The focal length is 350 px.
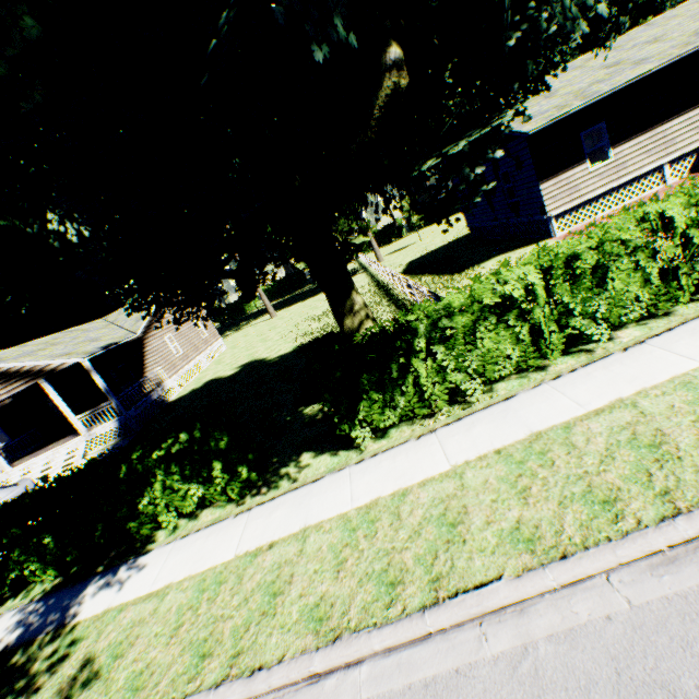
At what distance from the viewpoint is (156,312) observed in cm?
823

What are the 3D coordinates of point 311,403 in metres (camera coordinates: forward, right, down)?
(10.90, -1.17, 1.69)

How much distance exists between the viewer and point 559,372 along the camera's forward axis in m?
6.50

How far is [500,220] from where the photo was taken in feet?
64.2

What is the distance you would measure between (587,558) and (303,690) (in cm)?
331

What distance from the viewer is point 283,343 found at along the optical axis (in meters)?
22.1

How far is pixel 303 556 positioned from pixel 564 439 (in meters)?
4.24

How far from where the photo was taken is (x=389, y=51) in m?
5.16

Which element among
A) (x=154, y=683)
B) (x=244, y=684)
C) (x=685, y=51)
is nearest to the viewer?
(x=244, y=684)

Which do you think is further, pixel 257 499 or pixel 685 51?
pixel 685 51

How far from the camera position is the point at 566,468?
462 centimetres

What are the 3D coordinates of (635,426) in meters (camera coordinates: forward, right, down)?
(4.72, 3.86, 1.04)

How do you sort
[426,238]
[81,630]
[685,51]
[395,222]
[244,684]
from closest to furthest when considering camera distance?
[244,684] < [81,630] < [685,51] < [426,238] < [395,222]

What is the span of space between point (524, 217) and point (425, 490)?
1628 cm

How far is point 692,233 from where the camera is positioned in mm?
6293

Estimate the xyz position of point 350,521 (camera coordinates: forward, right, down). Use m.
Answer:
(5.52, 0.01, 2.72)

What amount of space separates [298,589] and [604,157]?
1211 inches

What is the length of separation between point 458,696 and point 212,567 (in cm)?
444

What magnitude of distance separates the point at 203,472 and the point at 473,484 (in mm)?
5449

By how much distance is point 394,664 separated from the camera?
3.60 m

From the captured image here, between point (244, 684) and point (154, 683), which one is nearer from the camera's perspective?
point (244, 684)

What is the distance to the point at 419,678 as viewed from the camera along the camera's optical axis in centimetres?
339

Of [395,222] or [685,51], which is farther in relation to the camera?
[395,222]
